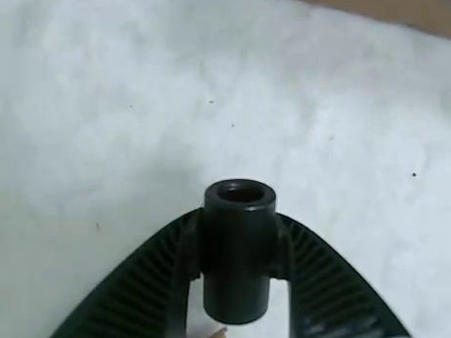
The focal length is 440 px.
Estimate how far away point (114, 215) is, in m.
0.136
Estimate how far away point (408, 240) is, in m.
0.150
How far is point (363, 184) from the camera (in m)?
0.151
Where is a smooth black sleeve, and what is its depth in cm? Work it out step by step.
Position in the image: (240, 276)
Endpoints: (243, 179), (243, 323)
Apparent span = 323 − 179 = 144 px
True span ≈ 4.0 cm
Depth = focal length × true span ÷ apparent span = 440 × 4.0 ÷ 144 = 12.2 cm
